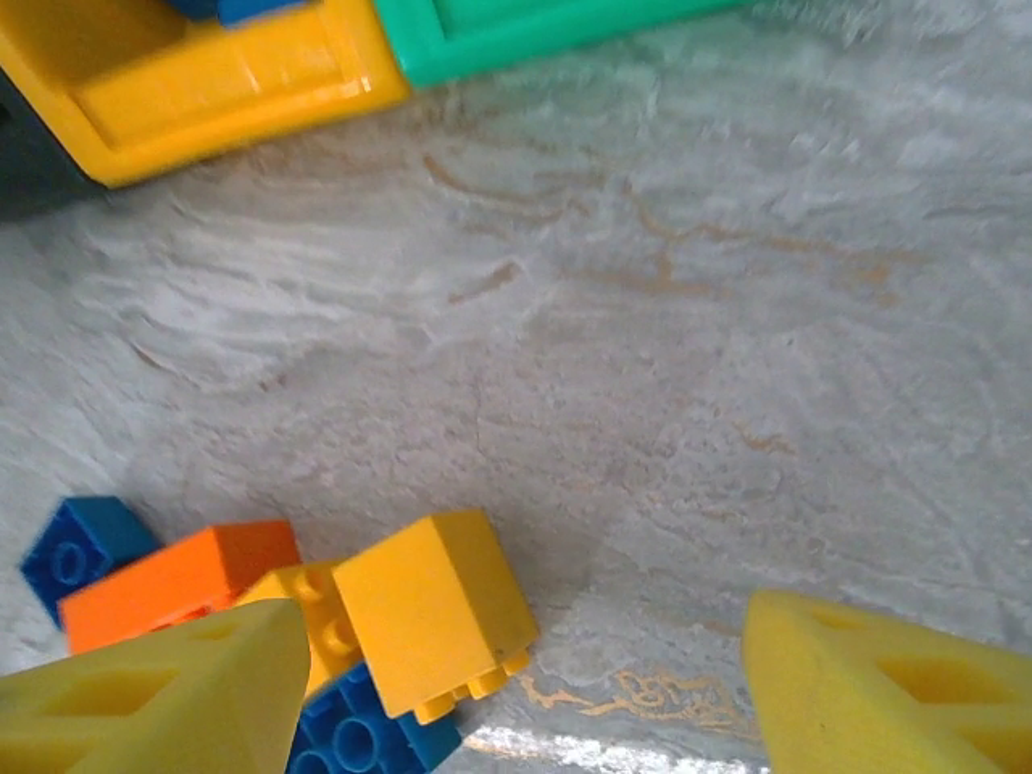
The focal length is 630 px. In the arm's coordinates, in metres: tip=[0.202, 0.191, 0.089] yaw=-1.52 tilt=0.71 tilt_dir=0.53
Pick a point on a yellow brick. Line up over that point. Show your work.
Yellow brick: at (434, 613)
Where the gripper would land: (634, 570)
Offset right in the image ≈ -0.040 m
Offset up in the image ≈ -0.007 m
Image right, in the arm's axes = (cos(yaw), sin(yaw)) = (cos(-1.52), sin(-1.52)) = (0.051, -0.999)
Image up, in the arm's axes = (-sin(yaw), cos(yaw)) = (0.999, 0.051)
Move = offset right × image right + offset up × image up = -0.040 × (0.051, -0.999) + (-0.007) × (0.999, 0.051) = (-0.009, 0.040) m
Goal = tip + move = (0.202, 0.191) + (-0.009, 0.040) = (0.193, 0.231) m
Distance to move = √((-0.009)² + 0.040²) = 0.041 m
Lined up before moving (within 0.02 m)? 0.041 ≥ 0.02, so no
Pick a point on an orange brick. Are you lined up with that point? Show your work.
Orange brick: at (178, 581)
Where the gripper would land: (634, 570)
Offset right in the image ≈ -0.121 m
Offset up in the image ≈ -0.002 m
Image right, in the arm's axes = (cos(yaw), sin(yaw)) = (cos(-1.52), sin(-1.52)) = (0.051, -0.999)
Image up, in the arm's axes = (-sin(yaw), cos(yaw)) = (0.999, 0.051)
Move = offset right × image right + offset up × image up = -0.121 × (0.051, -0.999) + (-0.002) × (0.999, 0.051) = (-0.008, 0.121) m
Goal = tip + move = (0.202, 0.191) + (-0.008, 0.121) = (0.194, 0.312) m
Distance to move = √((-0.008)² + 0.121²) = 0.121 m
Lined up (within 0.02 m)? 0.121 ≥ 0.02, so no
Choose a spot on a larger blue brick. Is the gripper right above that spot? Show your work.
Larger blue brick: at (363, 734)
Where the gripper would land: (634, 570)
Offset right in the image ≈ -0.068 m
Offset up in the image ≈ -0.041 m
Image right, in the arm's axes = (cos(yaw), sin(yaw)) = (cos(-1.52), sin(-1.52)) = (0.051, -0.999)
Image up, in the arm's axes = (-sin(yaw), cos(yaw)) = (0.999, 0.051)
Move = offset right × image right + offset up × image up = -0.068 × (0.051, -0.999) + (-0.041) × (0.999, 0.051) = (-0.044, 0.066) m
Goal = tip + move = (0.202, 0.191) + (-0.044, 0.066) = (0.158, 0.257) m
Distance to move = √((-0.044)² + 0.066²) = 0.079 m
Lined up (within 0.02 m)? 0.079 ≥ 0.02, so no
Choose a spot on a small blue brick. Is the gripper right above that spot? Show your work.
Small blue brick: at (81, 549)
Where the gripper would land: (634, 570)
Offset right in the image ≈ -0.175 m
Offset up in the image ≈ 0.006 m
Image right, in the arm's axes = (cos(yaw), sin(yaw)) = (cos(-1.52), sin(-1.52)) = (0.051, -0.999)
Image up, in the arm's axes = (-sin(yaw), cos(yaw)) = (0.999, 0.051)
Move = offset right × image right + offset up × image up = -0.175 × (0.051, -0.999) + 0.006 × (0.999, 0.051) = (-0.003, 0.175) m
Goal = tip + move = (0.202, 0.191) + (-0.003, 0.175) = (0.199, 0.366) m
Distance to move = √((-0.003)² + 0.175²) = 0.175 m
Lined up (within 0.02 m)? 0.175 ≥ 0.02, so no
